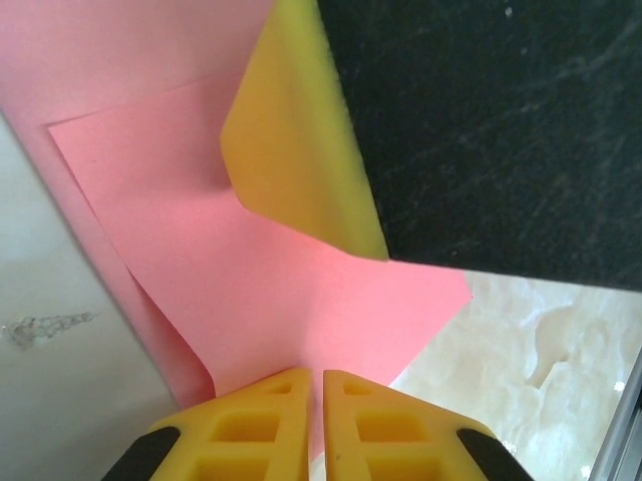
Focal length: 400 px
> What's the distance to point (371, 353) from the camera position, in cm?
10.9 cm.
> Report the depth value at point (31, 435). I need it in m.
0.066 m.
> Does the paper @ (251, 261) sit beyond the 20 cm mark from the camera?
No.
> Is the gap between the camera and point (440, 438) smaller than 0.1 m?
Yes.
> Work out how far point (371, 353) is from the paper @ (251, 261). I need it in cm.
4.5 cm.
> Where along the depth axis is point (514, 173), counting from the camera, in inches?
1.4 in.
